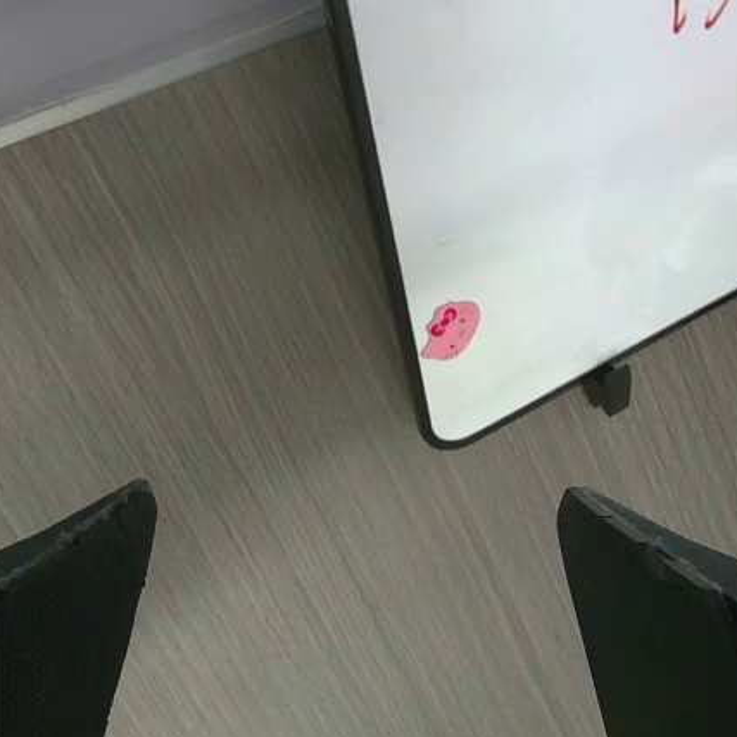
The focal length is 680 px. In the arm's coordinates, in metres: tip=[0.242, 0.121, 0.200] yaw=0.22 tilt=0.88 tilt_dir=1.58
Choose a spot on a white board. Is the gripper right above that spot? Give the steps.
White board: pixel (601, 164)
Spot straight below the gripper: (269, 447)
Error right in the picture ≈ 0.114 m
Error up in the picture ≈ 0.113 m
Picture right, in the arm's axes = (cos(yaw), sin(yaw)) = (cos(0.22), sin(0.22)) = (0.976, 0.218)
Picture up, in the arm's axes = (-sin(yaw), cos(yaw)) = (-0.218, 0.976)
Move = error right · picture right + error up · picture up = 0.114 · (0.976, 0.218) + 0.113 · (-0.218, 0.976) = (0.087, 0.135) m
New position = tip + move = (0.242, 0.121) + (0.087, 0.135) = (0.329, 0.256) m
Distance to move = √(0.087² + 0.135²) = 0.161 m
Lined up (within 0.02 m)? 0.161 ≥ 0.02, so no
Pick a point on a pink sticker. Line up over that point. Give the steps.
Pink sticker: pixel (454, 323)
Spot straight below the gripper: (269, 447)
Error right in the picture ≈ 0.065 m
Error up in the picture ≈ 0.053 m
Picture right, in the arm's axes = (cos(yaw), sin(yaw)) = (cos(0.22), sin(0.22)) = (0.976, 0.218)
Picture up, in the arm's axes = (-sin(yaw), cos(yaw)) = (-0.218, 0.976)
Move = error right · picture right + error up · picture up = 0.065 · (0.976, 0.218) + 0.053 · (-0.218, 0.976) = (0.052, 0.066) m
New position = tip + move = (0.242, 0.121) + (0.052, 0.066) = (0.294, 0.187) m
Distance to move = √(0.052² + 0.066²) = 0.084 m
Lined up already (within 0.02 m)? 0.084 ≥ 0.02, so no
